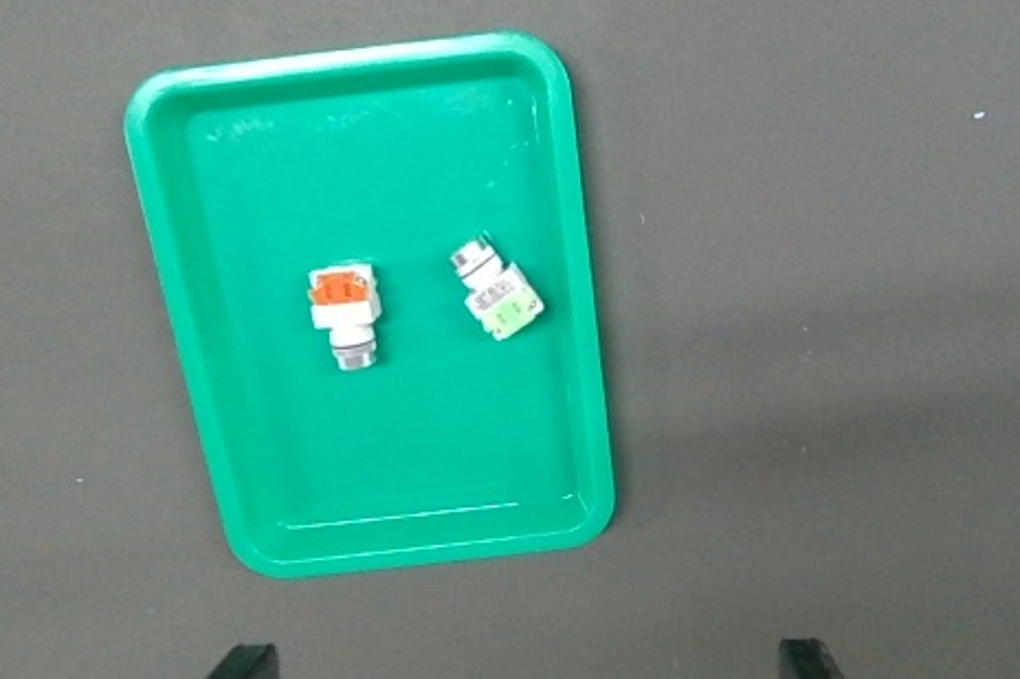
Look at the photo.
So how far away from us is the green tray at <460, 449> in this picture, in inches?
23.1 in
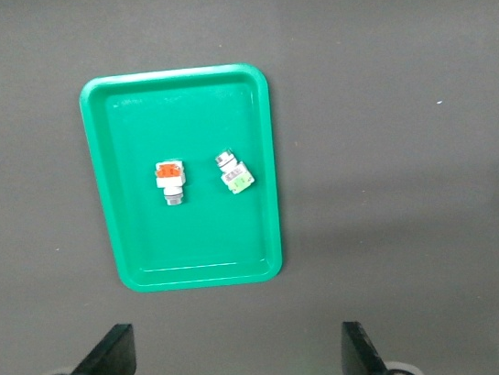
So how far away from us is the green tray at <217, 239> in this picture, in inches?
22.9 in
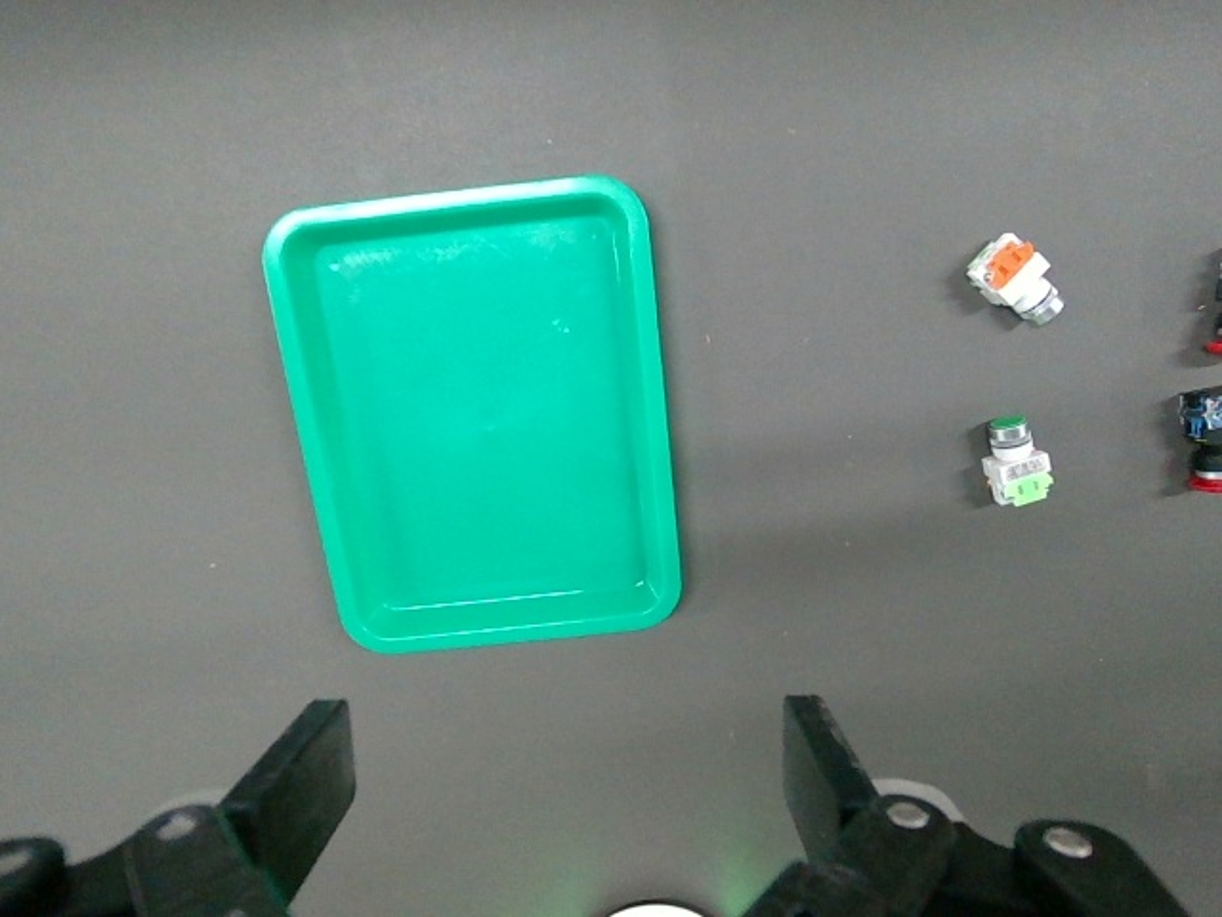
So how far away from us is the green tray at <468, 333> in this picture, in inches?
21.2 in
